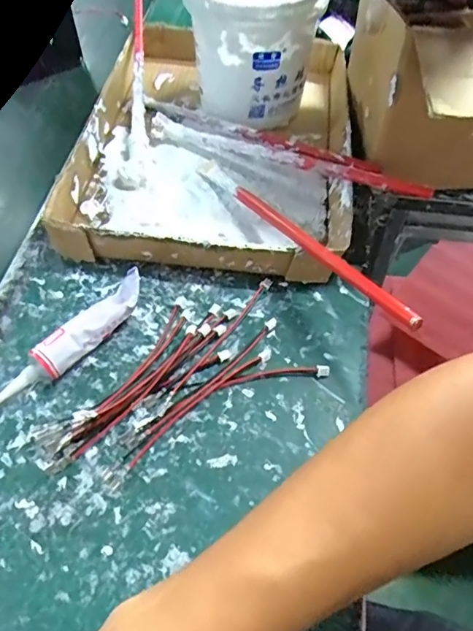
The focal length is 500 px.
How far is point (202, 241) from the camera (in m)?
0.456
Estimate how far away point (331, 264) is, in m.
0.350
